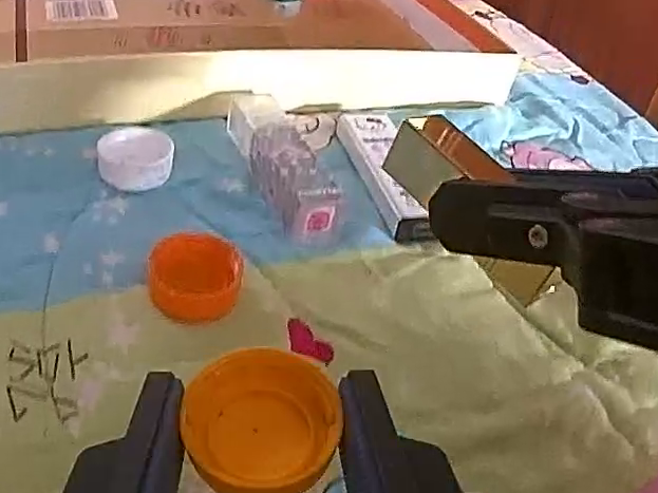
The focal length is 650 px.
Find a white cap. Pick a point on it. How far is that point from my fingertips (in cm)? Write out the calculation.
Where the fingertips would meet: pixel (263, 392), depth ≈ 13.1 cm
White cap: pixel (132, 158), depth ≈ 24.7 cm
Ahead = object depth - fingertip depth = 24.7 - 13.1 = 11.6 cm
Right of the fingertips ≈ -5.1 cm
Down from the fingertips ≈ -6.0 cm
Total distance = sqrt(ahead^2 + right^2 + down^2) = sqrt(11.6^2 + (-5.1)^2 + (-6.0)^2) = 14.0 cm
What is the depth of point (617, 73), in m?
0.677
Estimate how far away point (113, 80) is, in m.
0.268
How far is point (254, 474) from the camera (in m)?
0.109
